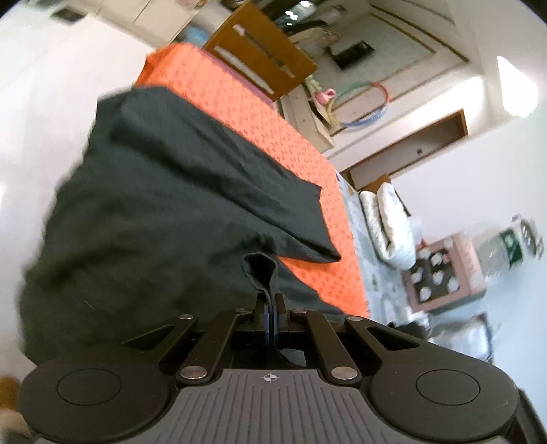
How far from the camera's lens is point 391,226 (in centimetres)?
72.9

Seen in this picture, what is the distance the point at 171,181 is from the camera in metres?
0.237

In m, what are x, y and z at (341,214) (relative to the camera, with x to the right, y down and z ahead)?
(0.177, -0.056, 0.629)

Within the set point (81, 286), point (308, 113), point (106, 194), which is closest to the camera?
point (81, 286)

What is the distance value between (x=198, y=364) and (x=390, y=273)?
35.06 inches

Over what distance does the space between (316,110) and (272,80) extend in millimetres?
2499

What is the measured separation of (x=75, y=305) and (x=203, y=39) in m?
2.452

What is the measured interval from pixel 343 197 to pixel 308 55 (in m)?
4.667

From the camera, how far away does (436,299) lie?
2.781 ft

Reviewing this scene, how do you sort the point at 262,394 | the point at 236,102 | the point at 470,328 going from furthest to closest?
1. the point at 470,328
2. the point at 236,102
3. the point at 262,394

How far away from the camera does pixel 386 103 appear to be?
2585 millimetres

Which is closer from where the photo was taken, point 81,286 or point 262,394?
point 262,394

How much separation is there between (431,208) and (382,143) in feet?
6.418

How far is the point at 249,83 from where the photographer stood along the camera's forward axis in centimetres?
85.7

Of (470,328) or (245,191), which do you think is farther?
(470,328)

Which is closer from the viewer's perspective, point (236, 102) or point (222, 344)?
point (222, 344)

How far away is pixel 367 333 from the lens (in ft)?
0.262

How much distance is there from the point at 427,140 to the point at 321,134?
1.903 metres

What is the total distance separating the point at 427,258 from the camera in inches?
36.99

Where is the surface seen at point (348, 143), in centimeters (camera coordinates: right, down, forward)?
(94.9, -113.4, 286.5)

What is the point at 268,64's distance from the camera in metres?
0.850

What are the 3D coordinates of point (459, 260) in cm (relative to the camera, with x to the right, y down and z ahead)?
(76.4, 9.3, 82.8)

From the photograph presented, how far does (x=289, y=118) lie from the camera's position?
122.31 inches
